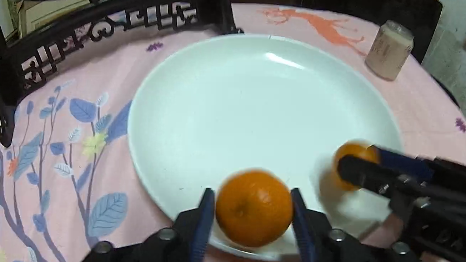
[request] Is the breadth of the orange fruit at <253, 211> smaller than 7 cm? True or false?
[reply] True.
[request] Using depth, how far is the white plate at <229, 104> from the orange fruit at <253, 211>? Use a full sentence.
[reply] Taking depth into account, the white plate at <229, 104> and the orange fruit at <253, 211> are 14.3 cm apart.
